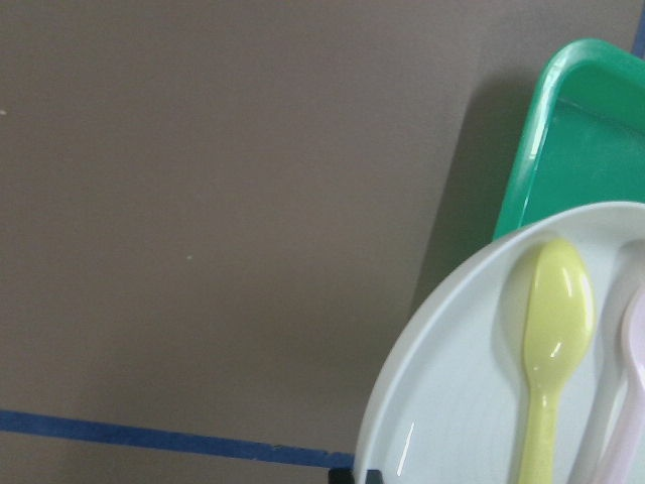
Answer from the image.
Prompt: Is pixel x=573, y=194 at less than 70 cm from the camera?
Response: Yes

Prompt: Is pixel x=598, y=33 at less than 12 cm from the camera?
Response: No

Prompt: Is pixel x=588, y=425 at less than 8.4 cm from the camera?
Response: No

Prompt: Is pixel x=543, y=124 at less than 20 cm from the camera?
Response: No

